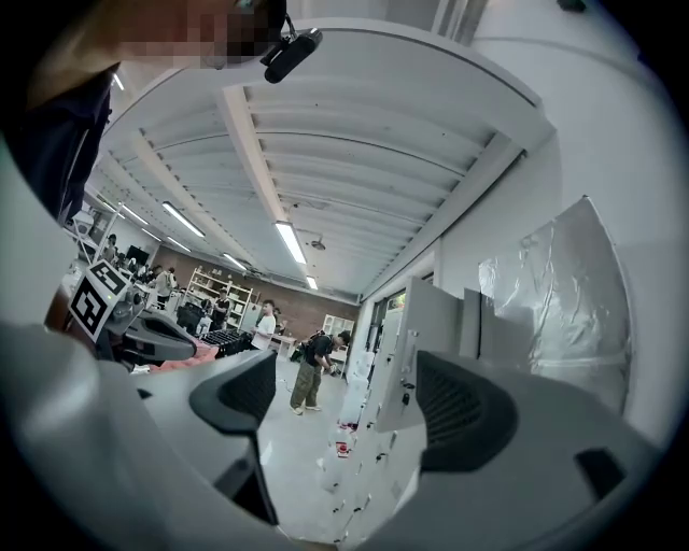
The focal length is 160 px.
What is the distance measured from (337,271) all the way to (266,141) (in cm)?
318.4

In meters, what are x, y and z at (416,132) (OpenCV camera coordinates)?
(0.501, -0.971, 0.857)

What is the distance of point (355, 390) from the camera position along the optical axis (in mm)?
2322

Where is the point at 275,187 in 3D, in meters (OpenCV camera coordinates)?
(-0.803, -1.013, 1.706)

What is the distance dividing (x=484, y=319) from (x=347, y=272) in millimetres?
3547

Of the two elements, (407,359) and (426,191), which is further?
(426,191)

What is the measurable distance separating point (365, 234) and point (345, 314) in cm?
346.4

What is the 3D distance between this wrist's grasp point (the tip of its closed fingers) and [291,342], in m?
5.478

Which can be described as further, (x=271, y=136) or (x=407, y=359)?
(x=271, y=136)

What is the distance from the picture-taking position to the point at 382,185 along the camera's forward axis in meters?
1.400

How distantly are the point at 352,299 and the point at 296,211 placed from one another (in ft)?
11.276

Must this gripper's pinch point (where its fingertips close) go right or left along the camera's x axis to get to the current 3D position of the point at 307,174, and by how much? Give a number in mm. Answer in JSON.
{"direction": "left", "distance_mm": 351}

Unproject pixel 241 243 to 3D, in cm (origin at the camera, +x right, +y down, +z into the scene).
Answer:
(-262.2, -77.6, 377.6)

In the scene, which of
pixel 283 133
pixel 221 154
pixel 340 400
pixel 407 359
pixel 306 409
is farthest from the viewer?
pixel 340 400

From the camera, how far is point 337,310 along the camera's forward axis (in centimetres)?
512.8

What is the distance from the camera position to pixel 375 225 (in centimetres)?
199.1

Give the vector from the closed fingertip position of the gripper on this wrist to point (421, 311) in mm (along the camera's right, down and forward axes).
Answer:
(219, 50, 305)

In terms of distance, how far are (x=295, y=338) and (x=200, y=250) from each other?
4303 millimetres

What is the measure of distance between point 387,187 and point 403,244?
1.018 meters

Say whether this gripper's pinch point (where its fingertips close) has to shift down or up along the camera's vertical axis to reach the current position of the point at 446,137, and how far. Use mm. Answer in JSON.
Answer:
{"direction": "up", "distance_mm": 990}

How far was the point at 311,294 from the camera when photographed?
16.853 feet

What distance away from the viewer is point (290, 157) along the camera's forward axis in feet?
4.193

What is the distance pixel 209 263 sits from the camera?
14.944 feet

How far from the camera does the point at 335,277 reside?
4425 millimetres

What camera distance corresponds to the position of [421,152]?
0.981 m

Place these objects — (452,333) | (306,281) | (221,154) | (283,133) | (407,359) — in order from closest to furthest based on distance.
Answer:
(407,359) → (452,333) → (283,133) → (221,154) → (306,281)

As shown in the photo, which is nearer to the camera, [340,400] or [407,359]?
[407,359]
